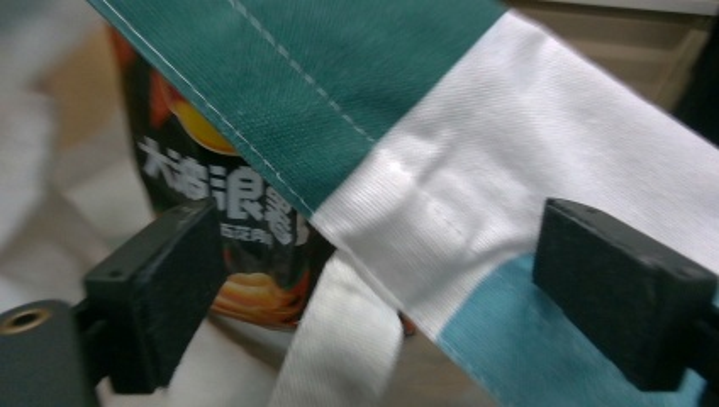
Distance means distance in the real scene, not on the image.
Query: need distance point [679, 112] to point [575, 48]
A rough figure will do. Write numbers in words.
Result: Forty-two centimetres
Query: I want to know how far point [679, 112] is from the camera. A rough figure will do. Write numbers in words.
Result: One hundred seven centimetres
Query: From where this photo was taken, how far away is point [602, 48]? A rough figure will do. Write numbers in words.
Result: One hundred thirty-two centimetres
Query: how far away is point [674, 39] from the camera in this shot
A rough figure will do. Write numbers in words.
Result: One hundred twenty-six centimetres
